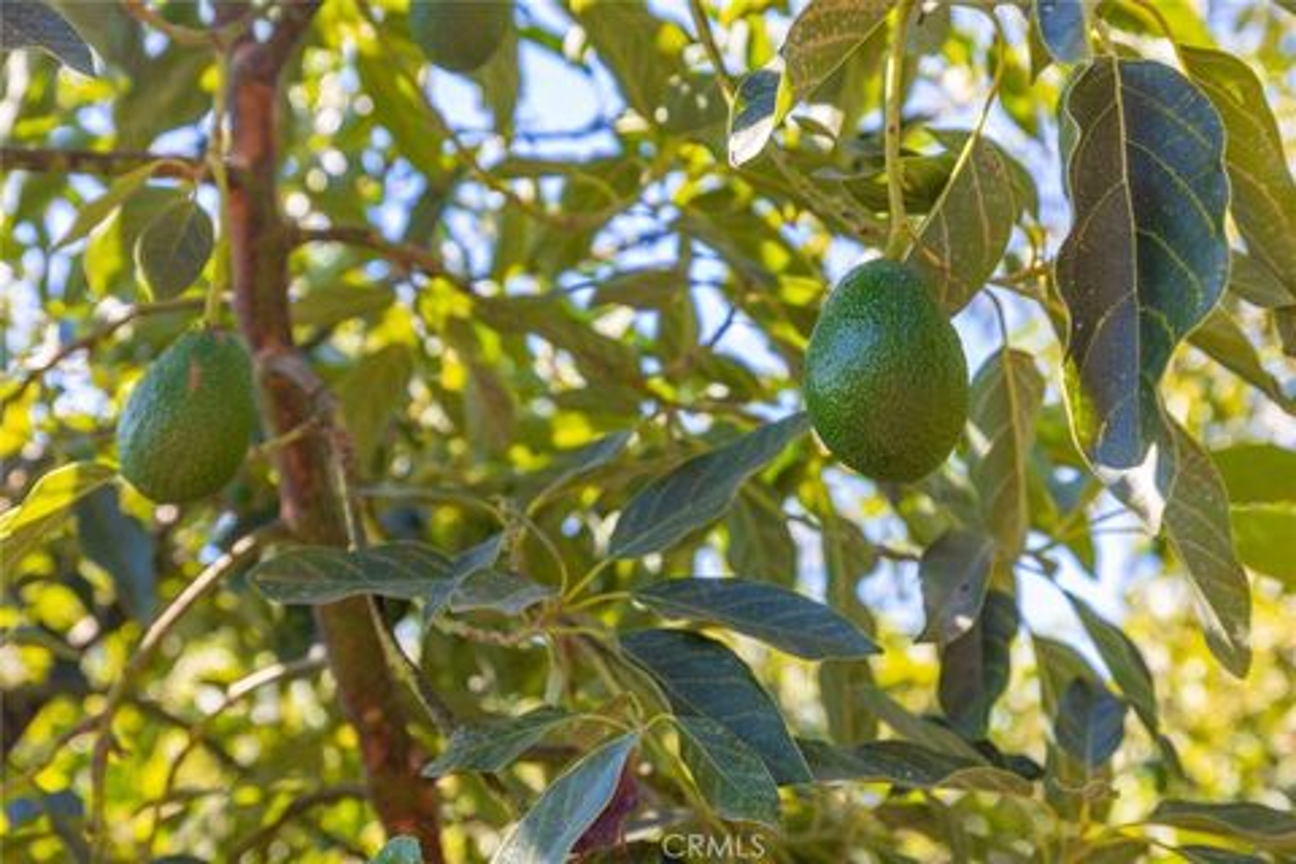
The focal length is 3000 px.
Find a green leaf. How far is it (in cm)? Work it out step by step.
Pixel: (1138, 244)
Endpoints: (1116, 465), (1154, 66)
Apparent size = √((1154 − 1116)² + (465 − 66)²) = 401 px
Actual size ≈ 15.8 cm
Distance = focal length × actual size ÷ apparent size = 3000 × 15.8 ÷ 401 = 118.2 cm
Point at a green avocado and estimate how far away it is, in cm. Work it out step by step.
Pixel: (886, 376)
Endpoints: (870, 263), (900, 481)
Apparent size = √((900 − 870)² + (481 − 263)²) = 220 px
Actual size ≈ 9.1 cm
Distance = focal length × actual size ÷ apparent size = 3000 × 9.1 ÷ 220 = 124.1 cm
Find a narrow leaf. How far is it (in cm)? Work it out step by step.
Pixel: (760, 614)
Endpoints: (635, 592), (878, 649)
Apparent size = √((878 − 635)² + (649 − 592)²) = 250 px
Actual size ≈ 11.6 cm
Distance = focal length × actual size ÷ apparent size = 3000 × 11.6 ÷ 250 = 139.2 cm
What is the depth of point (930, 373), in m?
1.238
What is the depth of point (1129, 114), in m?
1.204
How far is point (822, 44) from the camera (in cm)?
120.3
